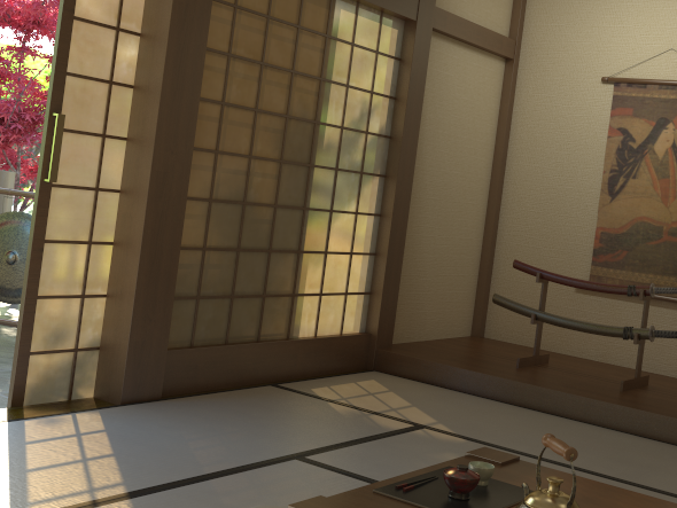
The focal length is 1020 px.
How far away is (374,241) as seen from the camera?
6468mm

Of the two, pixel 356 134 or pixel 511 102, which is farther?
pixel 511 102

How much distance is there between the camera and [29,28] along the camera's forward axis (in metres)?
8.27

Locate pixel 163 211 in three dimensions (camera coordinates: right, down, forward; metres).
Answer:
(-0.82, -0.20, 4.88)

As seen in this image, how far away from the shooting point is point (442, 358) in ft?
21.1

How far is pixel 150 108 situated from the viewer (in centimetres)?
478

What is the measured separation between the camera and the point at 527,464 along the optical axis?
3202 mm

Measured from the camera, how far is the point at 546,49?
735 cm

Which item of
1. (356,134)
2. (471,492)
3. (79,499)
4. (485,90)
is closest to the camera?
(471,492)

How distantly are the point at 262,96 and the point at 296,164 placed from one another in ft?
1.58

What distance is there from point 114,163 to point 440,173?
2728mm

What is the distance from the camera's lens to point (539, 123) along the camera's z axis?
737 centimetres

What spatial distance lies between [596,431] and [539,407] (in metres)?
0.47

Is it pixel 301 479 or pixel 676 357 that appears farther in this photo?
pixel 676 357

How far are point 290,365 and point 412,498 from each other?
10.6 ft

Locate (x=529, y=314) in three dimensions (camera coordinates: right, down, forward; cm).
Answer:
(123, 39, 650)

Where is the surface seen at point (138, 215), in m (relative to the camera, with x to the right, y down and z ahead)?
(-0.93, -0.18, 4.81)

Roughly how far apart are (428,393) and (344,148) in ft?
5.01

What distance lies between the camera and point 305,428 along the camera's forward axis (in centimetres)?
478

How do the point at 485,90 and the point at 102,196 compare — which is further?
the point at 485,90

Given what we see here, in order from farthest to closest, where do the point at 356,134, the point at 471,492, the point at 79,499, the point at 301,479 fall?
the point at 356,134 > the point at 301,479 > the point at 79,499 > the point at 471,492

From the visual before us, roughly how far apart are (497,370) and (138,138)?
8.70ft

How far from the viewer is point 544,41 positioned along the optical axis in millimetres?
7363
